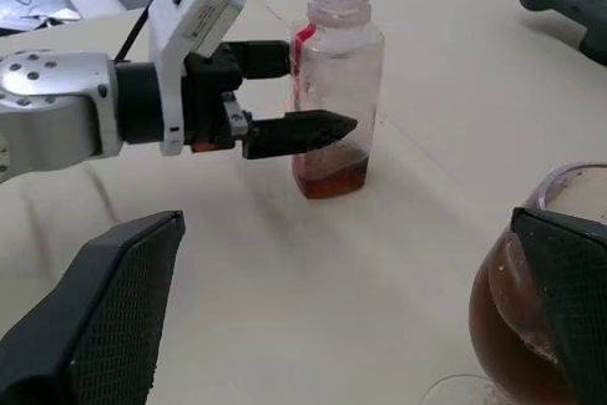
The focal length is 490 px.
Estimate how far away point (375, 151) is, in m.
0.431
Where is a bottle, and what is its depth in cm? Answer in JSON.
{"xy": [338, 47], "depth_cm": 30.7}
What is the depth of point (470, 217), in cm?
37.7
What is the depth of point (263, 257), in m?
0.343
